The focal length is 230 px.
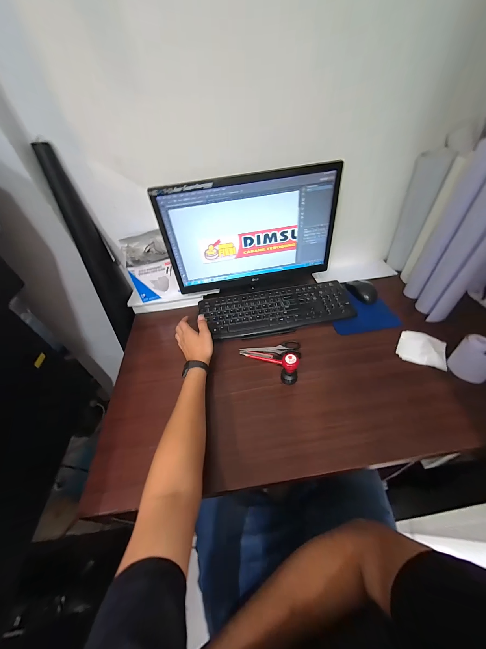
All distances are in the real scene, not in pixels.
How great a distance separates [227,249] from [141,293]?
0.29 metres

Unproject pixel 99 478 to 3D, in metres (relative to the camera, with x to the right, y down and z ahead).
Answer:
(-0.261, 0.281, 0.417)

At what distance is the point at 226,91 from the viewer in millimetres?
683

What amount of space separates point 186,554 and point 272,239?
2.028 feet

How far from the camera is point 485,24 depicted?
1.499 ft

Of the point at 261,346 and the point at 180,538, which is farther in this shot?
the point at 261,346

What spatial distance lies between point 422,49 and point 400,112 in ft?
0.35

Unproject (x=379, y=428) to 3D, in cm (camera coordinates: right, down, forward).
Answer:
(26.5, 20.0, 44.3)

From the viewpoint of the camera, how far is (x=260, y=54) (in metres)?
0.64

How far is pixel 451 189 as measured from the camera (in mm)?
554

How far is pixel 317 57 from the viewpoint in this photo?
24.12 inches

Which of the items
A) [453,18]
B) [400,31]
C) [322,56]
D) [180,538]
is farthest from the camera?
[322,56]

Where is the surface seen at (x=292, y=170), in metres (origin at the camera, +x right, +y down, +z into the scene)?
(0.112, -0.347, 0.517)

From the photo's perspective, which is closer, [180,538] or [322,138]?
[180,538]

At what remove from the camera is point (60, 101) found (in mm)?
471

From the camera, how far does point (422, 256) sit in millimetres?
647

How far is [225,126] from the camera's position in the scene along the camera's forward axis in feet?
2.37

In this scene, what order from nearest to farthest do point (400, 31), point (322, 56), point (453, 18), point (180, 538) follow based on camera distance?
point (180, 538) → point (453, 18) → point (400, 31) → point (322, 56)

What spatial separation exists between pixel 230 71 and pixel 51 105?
0.49 meters

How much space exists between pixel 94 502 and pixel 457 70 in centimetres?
114.8

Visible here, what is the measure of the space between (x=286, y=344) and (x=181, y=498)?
0.39 metres

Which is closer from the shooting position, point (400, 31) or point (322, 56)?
point (400, 31)

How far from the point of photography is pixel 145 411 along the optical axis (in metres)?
0.51
